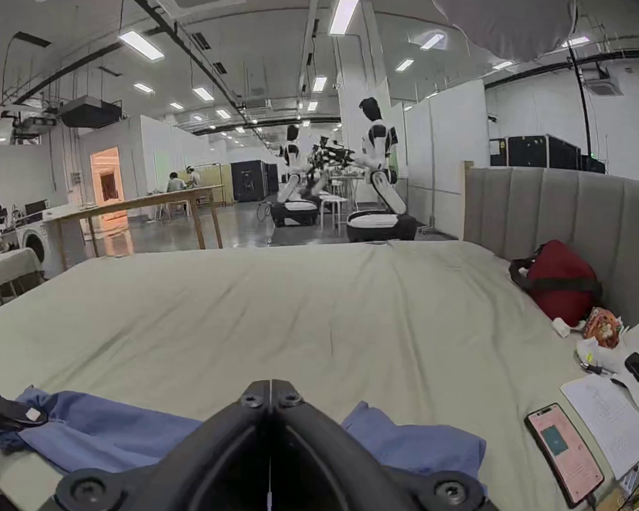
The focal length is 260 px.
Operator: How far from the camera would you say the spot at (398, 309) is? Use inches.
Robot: approx. 22.6 in
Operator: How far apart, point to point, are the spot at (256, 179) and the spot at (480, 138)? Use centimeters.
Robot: approx. 668.4 cm
